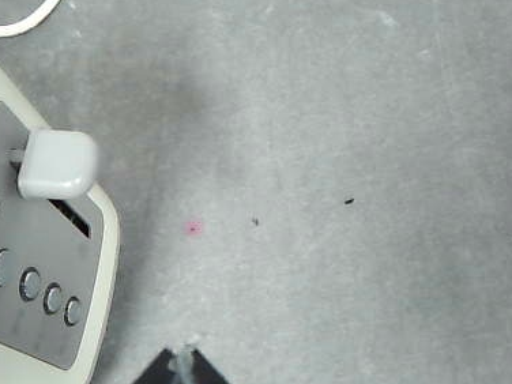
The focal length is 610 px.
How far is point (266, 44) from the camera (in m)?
0.396
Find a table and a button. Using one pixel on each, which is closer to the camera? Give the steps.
Table: at (396, 120), depth ≈ 35.4 cm
Button: at (57, 164), depth ≈ 23.4 cm
Comparison: 23.4 < 35.4
Closer: button
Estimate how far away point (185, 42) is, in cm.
41.2
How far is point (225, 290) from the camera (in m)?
0.343
